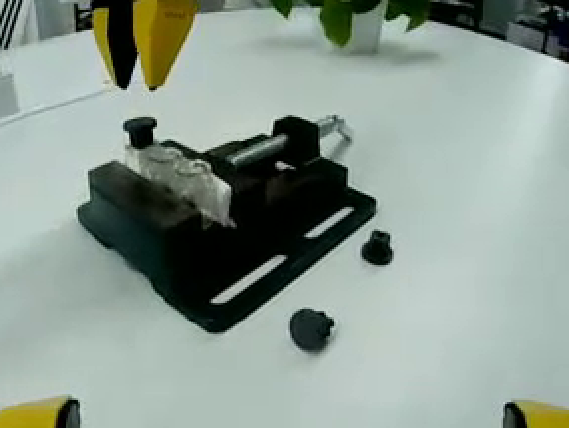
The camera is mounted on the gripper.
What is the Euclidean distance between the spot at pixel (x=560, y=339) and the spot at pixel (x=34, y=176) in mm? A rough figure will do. 379
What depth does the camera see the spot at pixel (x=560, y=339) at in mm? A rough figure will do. 186
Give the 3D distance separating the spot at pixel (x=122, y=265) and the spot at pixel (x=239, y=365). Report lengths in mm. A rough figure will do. 90
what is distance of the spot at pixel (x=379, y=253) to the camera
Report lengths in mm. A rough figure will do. 232
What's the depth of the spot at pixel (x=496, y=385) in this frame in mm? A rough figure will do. 163
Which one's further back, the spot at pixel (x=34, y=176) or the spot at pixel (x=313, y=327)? spot at pixel (x=34, y=176)
